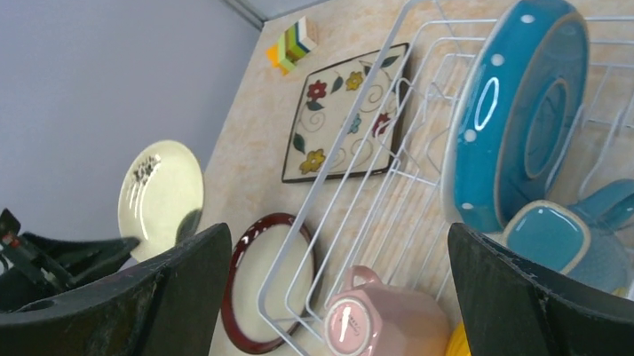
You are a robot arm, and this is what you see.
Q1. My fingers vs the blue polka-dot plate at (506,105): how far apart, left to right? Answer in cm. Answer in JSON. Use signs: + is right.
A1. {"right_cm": 10.1}

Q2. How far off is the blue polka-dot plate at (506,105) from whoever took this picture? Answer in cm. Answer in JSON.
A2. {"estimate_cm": 23.6}

